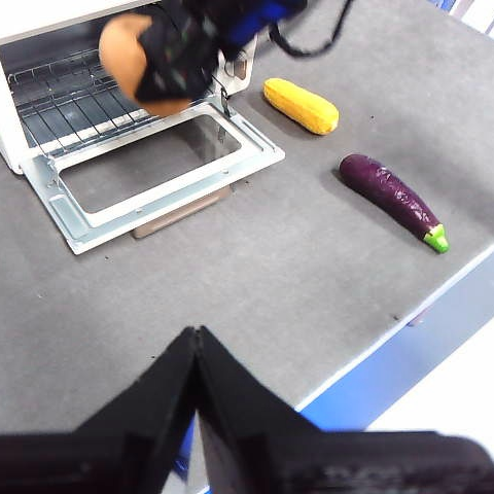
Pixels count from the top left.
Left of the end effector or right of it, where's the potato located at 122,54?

left

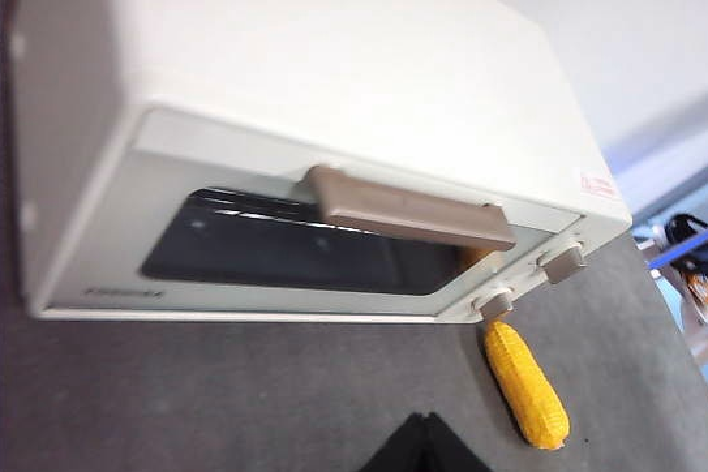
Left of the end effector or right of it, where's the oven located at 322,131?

left

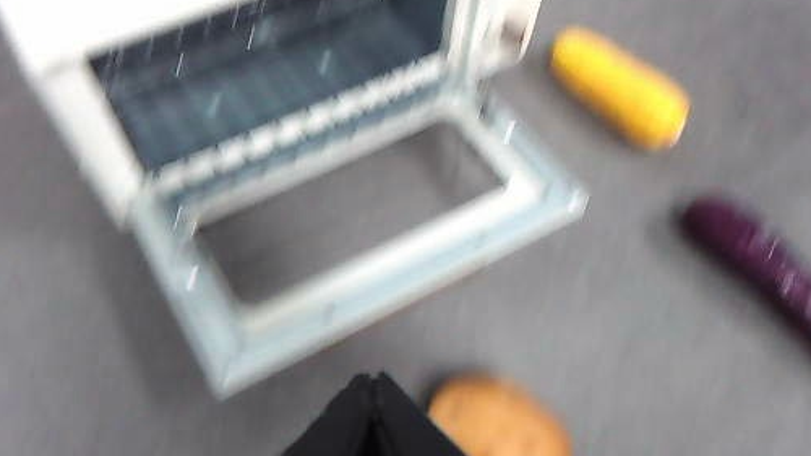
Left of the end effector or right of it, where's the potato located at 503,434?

right

